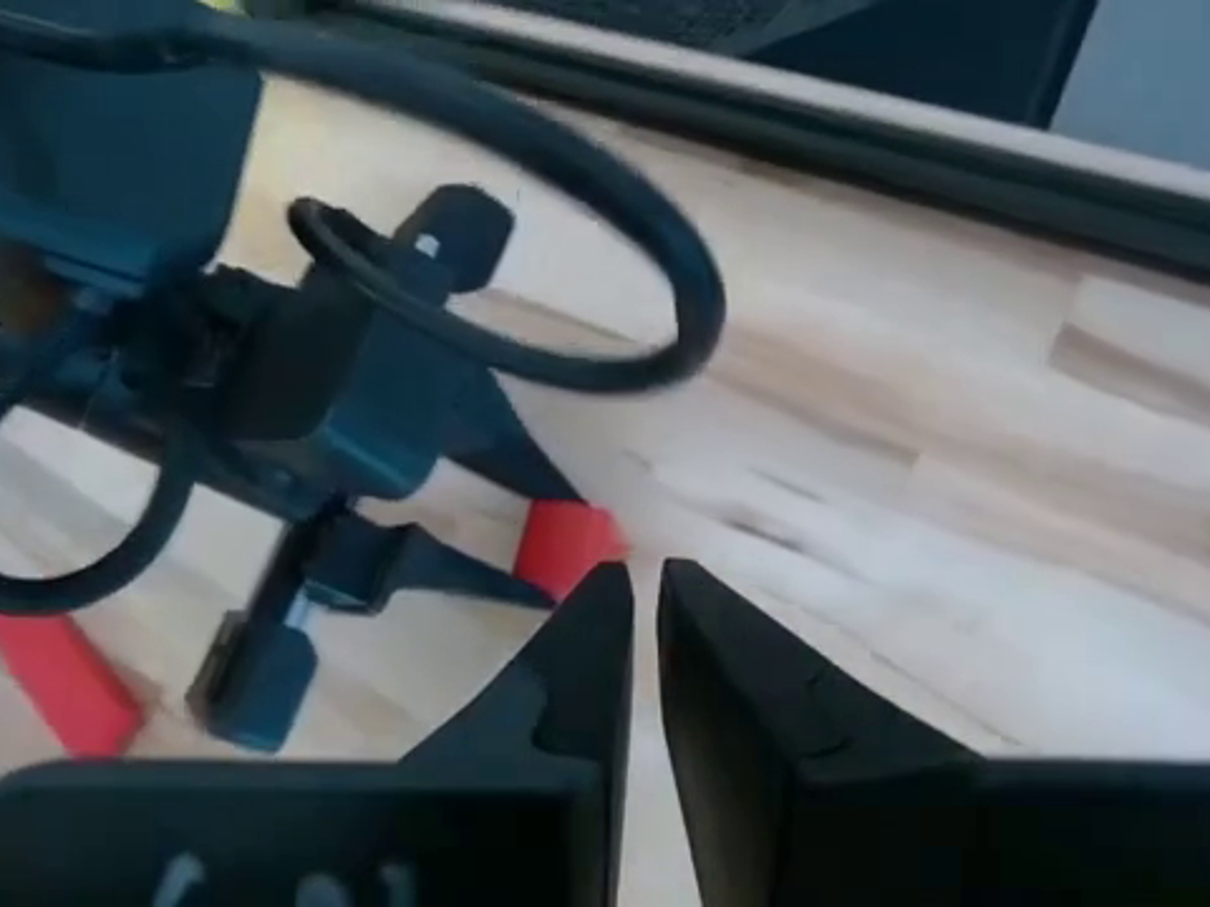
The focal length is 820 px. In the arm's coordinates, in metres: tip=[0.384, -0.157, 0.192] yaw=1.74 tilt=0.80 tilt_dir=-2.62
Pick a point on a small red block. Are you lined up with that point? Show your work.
Small red block: pixel (84, 701)
Going straight down, the gripper lands at: (780, 710)
Error right in the picture ≈ -0.291 m
Error up in the picture ≈ 0.008 m
Picture right, in the arm's axes = (cos(yaw), sin(yaw)) = (cos(1.74), sin(1.74)) = (-0.168, 0.986)
Picture up, in the arm's axes = (-sin(yaw), cos(yaw)) = (-0.986, -0.168)
Move = error right × picture right + error up × picture up = -0.291 × (-0.168, 0.986) + 0.008 × (-0.986, -0.168) = (0.041, -0.288) m
New position = tip + move = (0.384, -0.157) + (0.041, -0.288) = (0.425, -0.445) m
Length of the move = √(0.041² + (-0.288)²) = 0.291 m
Lined up (within 0.02 m)? 0.291 ≥ 0.02, so no
